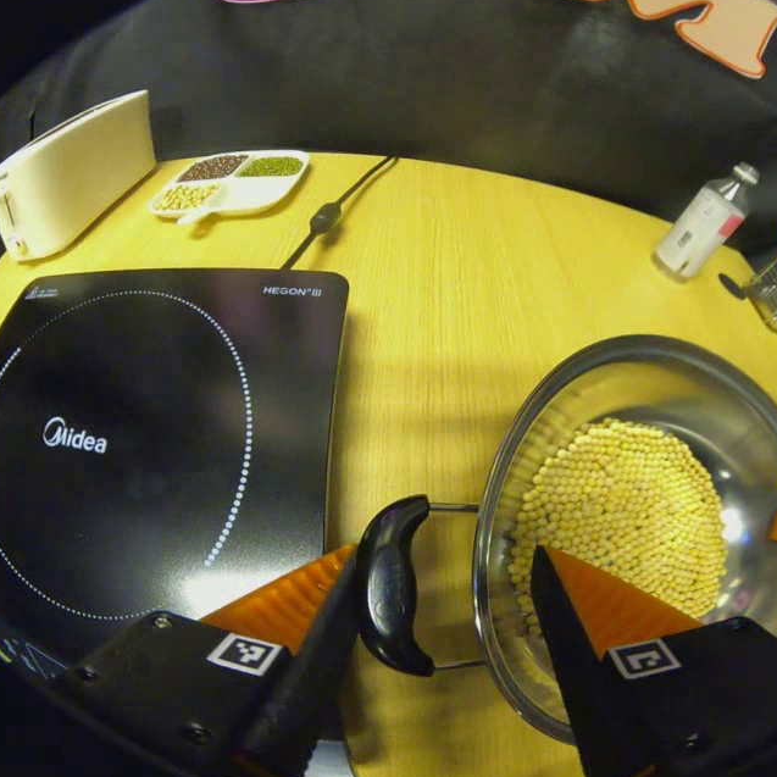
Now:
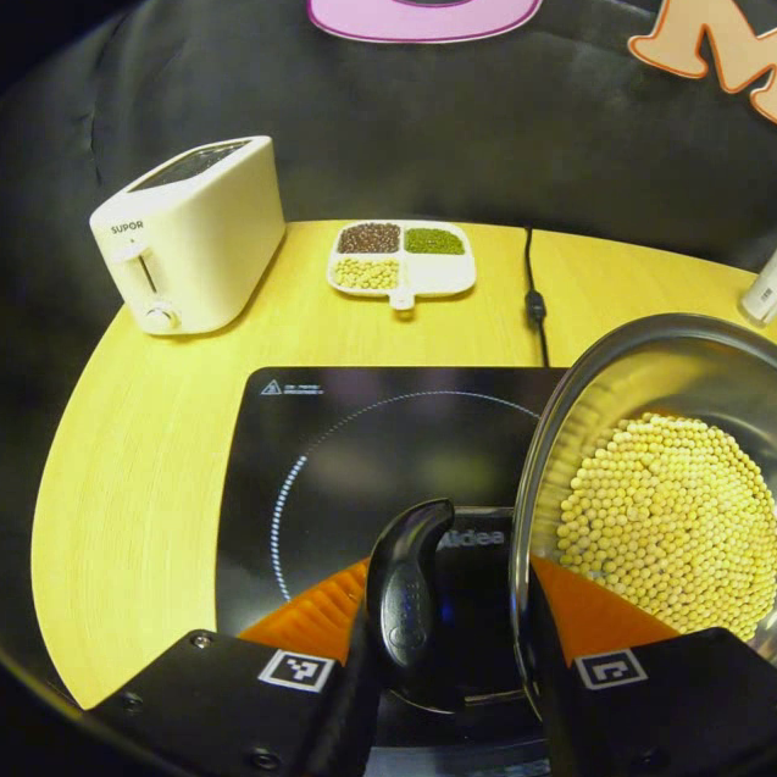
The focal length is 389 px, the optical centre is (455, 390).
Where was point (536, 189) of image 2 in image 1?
[410, 120]
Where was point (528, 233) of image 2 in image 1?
[391, 160]
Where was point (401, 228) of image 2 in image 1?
[250, 158]
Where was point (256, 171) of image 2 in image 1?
[120, 121]
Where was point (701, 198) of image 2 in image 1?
[616, 134]
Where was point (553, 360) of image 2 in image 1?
[326, 278]
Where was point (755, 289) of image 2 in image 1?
[672, 234]
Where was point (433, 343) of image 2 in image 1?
[208, 255]
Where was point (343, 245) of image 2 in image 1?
[185, 175]
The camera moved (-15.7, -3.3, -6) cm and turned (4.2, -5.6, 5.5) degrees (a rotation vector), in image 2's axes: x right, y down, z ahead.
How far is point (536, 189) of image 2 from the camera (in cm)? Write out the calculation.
Same point in image 1: (410, 120)
Lens distortion: too large to triangulate
Depth ≈ 42.2 cm
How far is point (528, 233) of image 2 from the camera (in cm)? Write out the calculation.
Same point in image 1: (391, 160)
Lens distortion: too large to triangulate
Depth ≈ 45.7 cm
